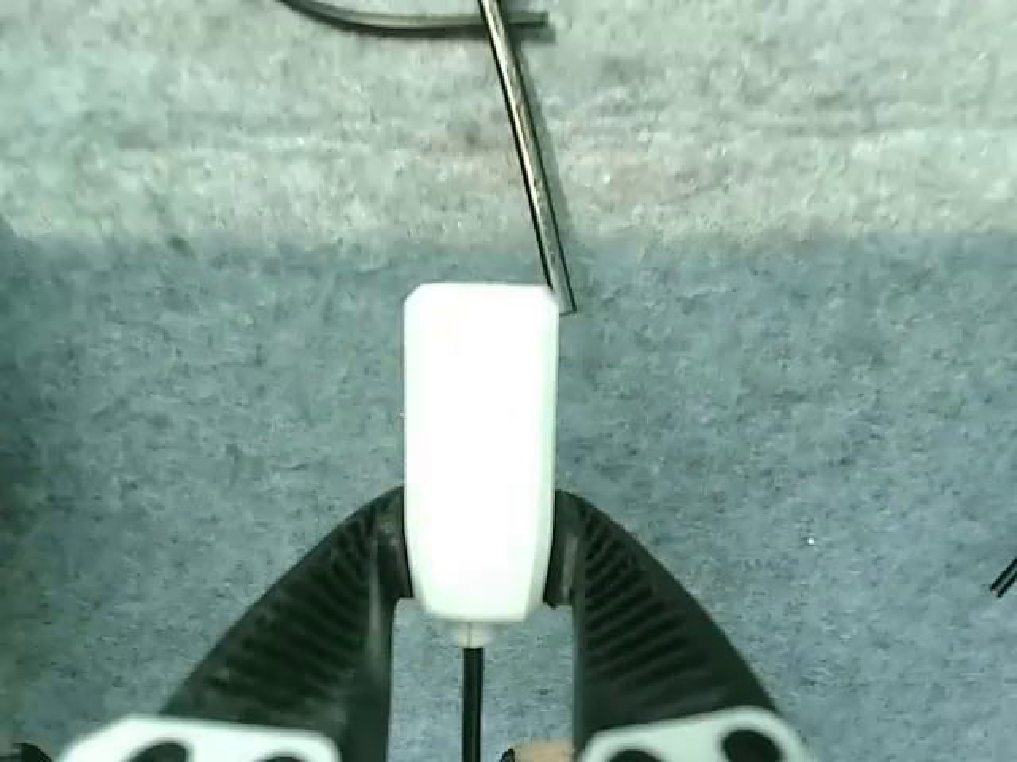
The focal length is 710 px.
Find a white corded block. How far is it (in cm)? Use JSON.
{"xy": [479, 429], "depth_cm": 11.0}
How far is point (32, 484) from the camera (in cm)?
21.3
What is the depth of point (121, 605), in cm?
23.0
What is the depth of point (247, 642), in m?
0.088
